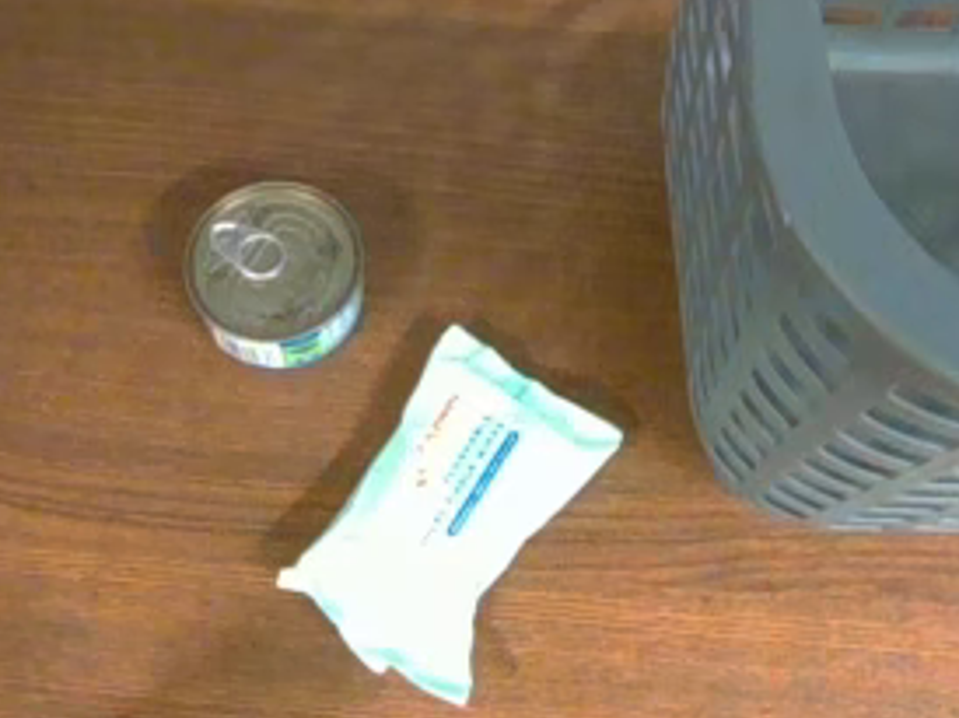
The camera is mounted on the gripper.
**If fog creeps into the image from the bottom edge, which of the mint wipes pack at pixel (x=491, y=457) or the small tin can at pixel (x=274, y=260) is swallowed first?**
the mint wipes pack

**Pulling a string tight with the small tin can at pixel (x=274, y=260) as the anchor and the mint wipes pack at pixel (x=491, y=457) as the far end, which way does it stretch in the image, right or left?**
right

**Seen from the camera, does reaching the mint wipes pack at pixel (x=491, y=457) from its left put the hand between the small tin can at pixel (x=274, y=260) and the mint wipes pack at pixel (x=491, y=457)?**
yes

